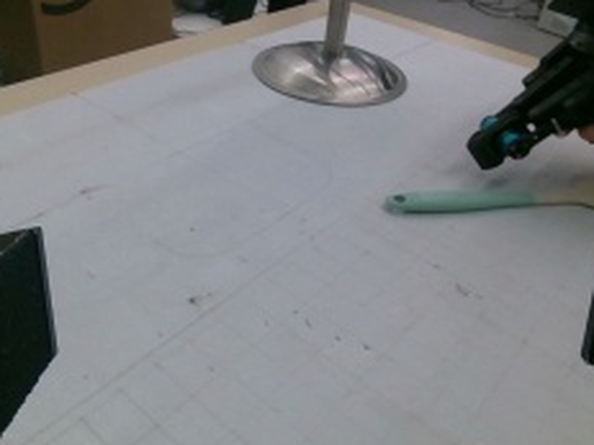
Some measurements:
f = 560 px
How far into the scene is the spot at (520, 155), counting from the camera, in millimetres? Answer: 399 mm
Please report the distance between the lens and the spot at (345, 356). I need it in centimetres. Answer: 26.9 cm
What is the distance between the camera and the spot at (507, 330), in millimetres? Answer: 297 mm
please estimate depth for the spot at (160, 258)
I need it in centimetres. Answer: 30.9 cm
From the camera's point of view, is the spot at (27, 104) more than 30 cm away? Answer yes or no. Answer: Yes
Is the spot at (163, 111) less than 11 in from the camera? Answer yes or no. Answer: No
